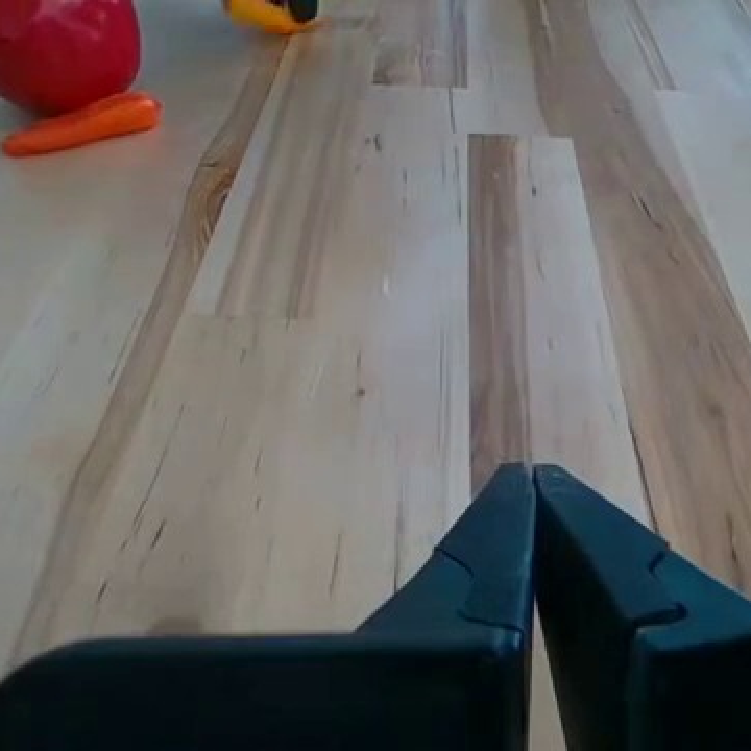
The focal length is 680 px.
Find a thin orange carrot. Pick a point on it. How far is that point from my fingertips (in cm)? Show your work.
Where the fingertips would meet: at (543, 494), depth ≈ 10.9 cm
Thin orange carrot: at (80, 126), depth ≈ 25.5 cm
Forward = object depth − fingertip depth = 25.5 − 10.9 = 14.6 cm
Right of the fingertips ≈ -16.1 cm
Down from the fingertips ≈ -11.4 cm
Distance = √(forward² + right² + down²) = √(14.6² + (-16.1)² + (-11.4)²) = 24.5 cm
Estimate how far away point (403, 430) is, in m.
0.181
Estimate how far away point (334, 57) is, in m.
0.324
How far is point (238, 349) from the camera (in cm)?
19.7
